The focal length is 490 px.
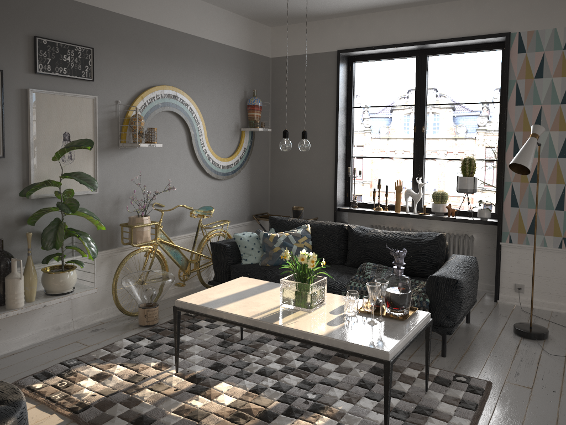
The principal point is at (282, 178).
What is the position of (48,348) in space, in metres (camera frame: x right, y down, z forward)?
(-1.72, 1.24, 3.58)

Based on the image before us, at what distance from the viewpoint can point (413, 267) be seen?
163 inches

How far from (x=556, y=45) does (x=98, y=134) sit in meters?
4.17

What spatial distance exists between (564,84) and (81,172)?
424 cm

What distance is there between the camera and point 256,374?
3187 mm

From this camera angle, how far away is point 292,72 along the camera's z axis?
6013mm

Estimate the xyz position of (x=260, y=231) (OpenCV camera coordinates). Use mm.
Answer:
(-217, 498, 4636)

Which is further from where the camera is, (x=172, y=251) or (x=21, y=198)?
(x=172, y=251)

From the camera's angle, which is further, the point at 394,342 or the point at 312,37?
the point at 312,37

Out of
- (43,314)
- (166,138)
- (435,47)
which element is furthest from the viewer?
(435,47)

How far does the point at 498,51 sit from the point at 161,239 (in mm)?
33929

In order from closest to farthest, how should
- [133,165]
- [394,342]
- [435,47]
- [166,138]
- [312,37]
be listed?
[394,342] → [133,165] → [166,138] → [435,47] → [312,37]

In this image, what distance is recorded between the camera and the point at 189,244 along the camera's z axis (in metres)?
5.08

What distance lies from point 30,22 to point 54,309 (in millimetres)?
2164

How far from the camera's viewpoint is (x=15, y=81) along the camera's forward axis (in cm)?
348

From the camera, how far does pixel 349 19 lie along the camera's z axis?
18.3 feet

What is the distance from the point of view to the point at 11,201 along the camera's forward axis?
3.50 m

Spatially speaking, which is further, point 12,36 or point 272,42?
point 272,42

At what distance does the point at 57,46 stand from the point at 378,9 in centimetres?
328

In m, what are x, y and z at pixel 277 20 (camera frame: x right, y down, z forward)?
(-0.07, -1.88, 5.82)

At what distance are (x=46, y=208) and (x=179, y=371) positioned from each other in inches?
60.0

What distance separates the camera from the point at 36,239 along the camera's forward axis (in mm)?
3669

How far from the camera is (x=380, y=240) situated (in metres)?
4.32
